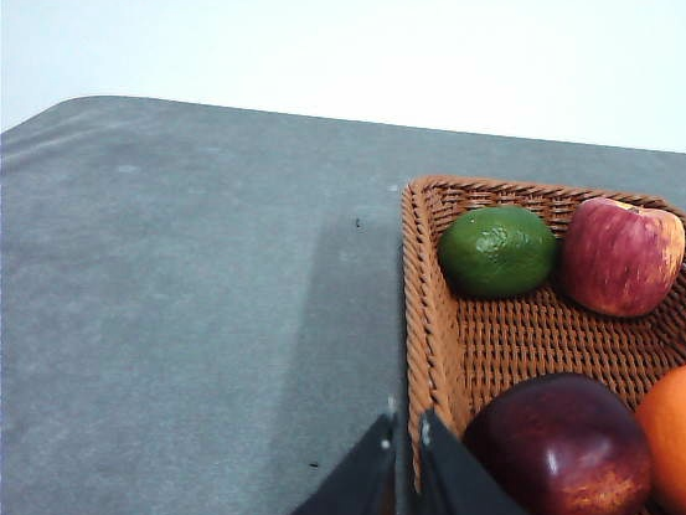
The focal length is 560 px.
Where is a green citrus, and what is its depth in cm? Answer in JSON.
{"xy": [499, 251], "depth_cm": 33.7}
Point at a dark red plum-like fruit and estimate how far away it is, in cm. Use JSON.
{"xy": [561, 449], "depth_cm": 19.2}
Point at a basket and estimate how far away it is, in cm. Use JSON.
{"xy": [428, 308], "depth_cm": 25.8}
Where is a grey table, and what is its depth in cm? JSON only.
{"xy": [175, 308], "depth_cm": 34.4}
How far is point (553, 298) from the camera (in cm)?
37.9
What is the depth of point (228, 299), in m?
0.358
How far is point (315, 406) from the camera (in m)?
0.288
